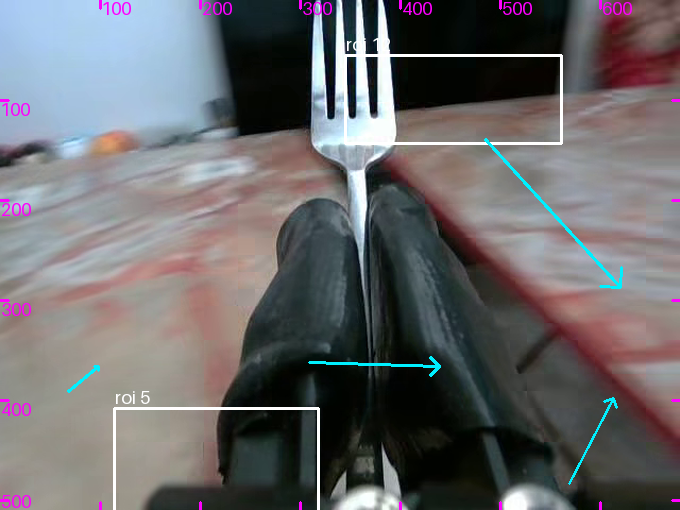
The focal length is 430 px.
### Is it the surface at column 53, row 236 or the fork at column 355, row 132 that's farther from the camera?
Between the surface at column 53, row 236 and the fork at column 355, row 132, the greater distance from the camera belongs to the surface at column 53, row 236.

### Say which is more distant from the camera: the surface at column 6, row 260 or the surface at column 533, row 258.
Of the surface at column 6, row 260 and the surface at column 533, row 258, the one farther from the camera is the surface at column 6, row 260.

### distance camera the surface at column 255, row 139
The estimated depth of the surface at column 255, row 139 from the camera is 84.3cm.

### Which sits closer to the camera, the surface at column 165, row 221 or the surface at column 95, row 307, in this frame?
Looking at the surface at column 165, row 221 and the surface at column 95, row 307, what sits nearer the lens is the surface at column 95, row 307.

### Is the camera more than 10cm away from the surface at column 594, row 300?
yes

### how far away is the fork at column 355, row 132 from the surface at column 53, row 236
The distance of the surface at column 53, row 236 from the fork at column 355, row 132 is about 49.3cm.

